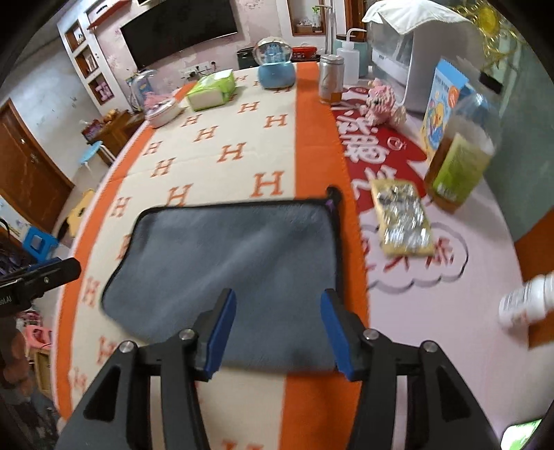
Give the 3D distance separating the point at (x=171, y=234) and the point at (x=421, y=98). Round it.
Around 54 cm.
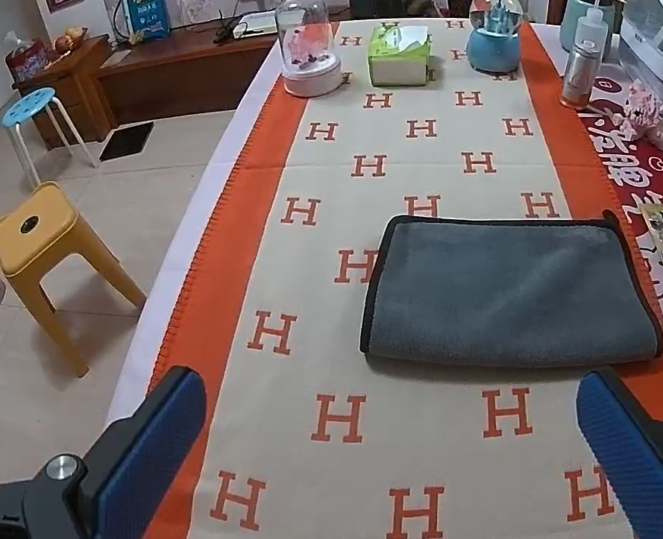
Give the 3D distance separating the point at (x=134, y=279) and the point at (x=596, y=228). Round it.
Around 151 cm.
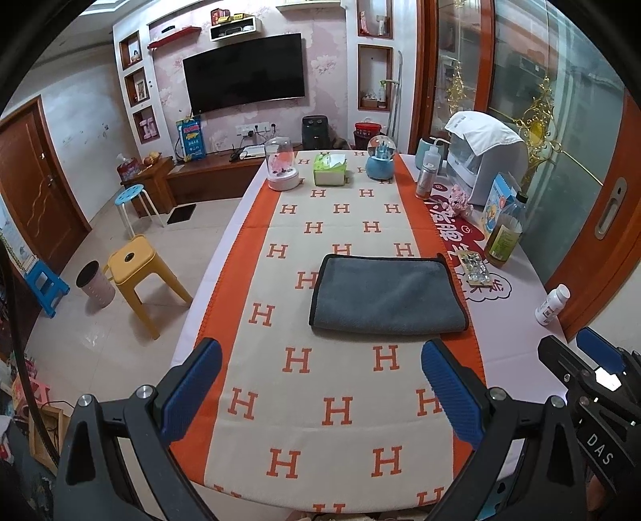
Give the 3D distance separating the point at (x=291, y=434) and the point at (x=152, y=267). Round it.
Around 114 cm.
